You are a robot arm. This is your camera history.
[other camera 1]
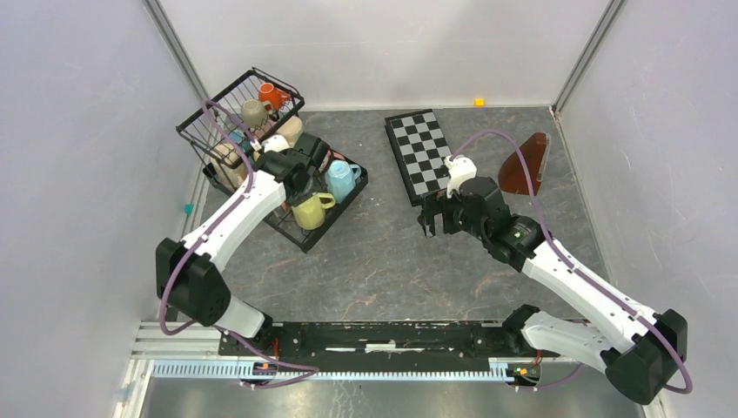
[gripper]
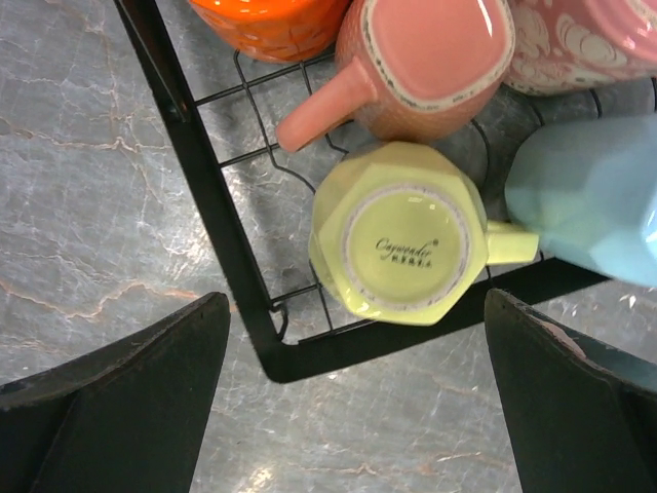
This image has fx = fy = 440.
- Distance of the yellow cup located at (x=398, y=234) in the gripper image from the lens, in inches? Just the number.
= 6.3
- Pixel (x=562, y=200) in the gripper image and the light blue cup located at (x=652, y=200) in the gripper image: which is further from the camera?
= pixel (x=562, y=200) in the gripper image
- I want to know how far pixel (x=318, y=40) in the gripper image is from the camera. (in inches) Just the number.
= 8.9
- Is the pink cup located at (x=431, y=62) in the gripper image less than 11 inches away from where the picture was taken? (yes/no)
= yes
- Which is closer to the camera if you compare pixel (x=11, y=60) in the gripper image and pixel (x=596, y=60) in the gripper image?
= pixel (x=596, y=60) in the gripper image
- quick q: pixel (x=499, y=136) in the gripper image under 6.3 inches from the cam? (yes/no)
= no
